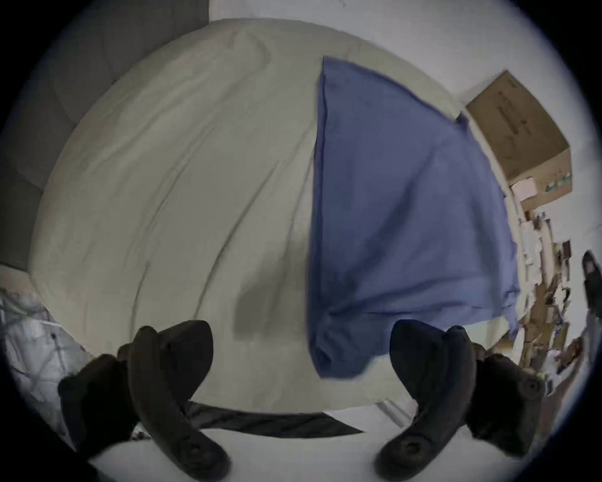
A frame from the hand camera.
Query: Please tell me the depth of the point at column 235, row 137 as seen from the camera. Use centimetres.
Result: Close to 15 cm.
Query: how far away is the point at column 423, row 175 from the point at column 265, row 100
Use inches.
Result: Straight line: 9 in.
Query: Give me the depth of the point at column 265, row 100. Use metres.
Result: About 0.17 m from the camera.
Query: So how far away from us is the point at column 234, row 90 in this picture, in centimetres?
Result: Around 16 cm.
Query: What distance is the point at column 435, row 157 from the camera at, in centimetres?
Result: Looks like 22 cm.
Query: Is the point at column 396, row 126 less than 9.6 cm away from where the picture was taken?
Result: Nope
